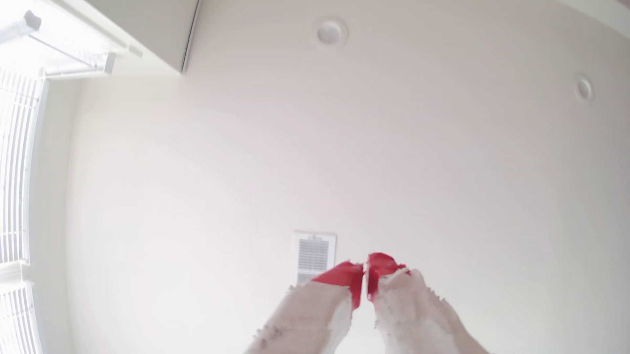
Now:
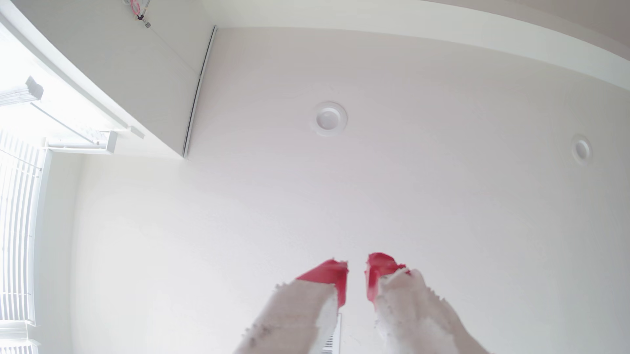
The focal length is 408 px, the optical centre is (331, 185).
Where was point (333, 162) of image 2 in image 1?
[333, 76]
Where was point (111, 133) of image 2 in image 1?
[109, 54]
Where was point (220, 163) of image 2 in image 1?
[219, 77]
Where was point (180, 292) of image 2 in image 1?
[175, 209]
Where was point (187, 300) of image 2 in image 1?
[182, 217]
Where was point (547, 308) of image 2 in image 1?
[544, 243]
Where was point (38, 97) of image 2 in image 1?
[36, 29]
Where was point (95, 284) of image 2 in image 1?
[90, 208]
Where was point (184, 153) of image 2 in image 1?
[182, 70]
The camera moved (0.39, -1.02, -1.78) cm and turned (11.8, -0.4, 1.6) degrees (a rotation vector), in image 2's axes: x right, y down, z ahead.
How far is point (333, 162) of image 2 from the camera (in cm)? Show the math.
In image 1: (333, 76)
Lens distortion: small
Without the rotation = (333, 76) rotated by (-11.8, 0.4, -1.6) degrees = (334, 162)
Shift in x = 334 - 333 = 1 px, too small to triangulate
Depth: about 167.9 cm
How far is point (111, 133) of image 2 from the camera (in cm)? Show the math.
In image 1: (109, 54)
Lens distortion: too large to triangulate
Depth: about 150.6 cm
